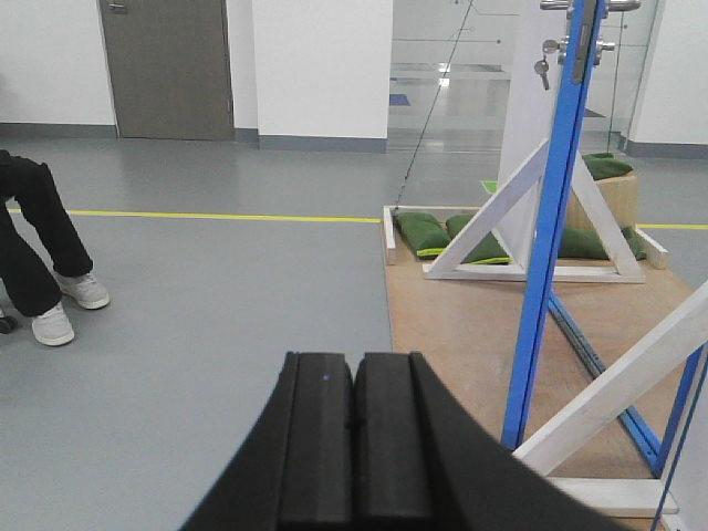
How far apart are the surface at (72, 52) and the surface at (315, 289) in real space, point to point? My estimate is 10.9 feet.
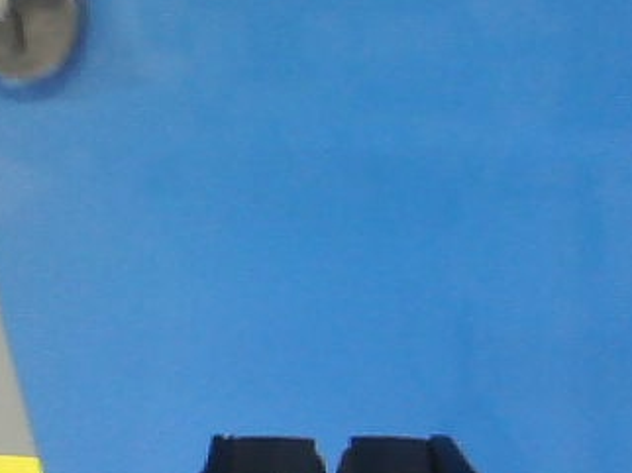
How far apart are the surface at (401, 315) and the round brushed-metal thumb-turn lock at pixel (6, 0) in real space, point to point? My estimate is 0.6 feet.
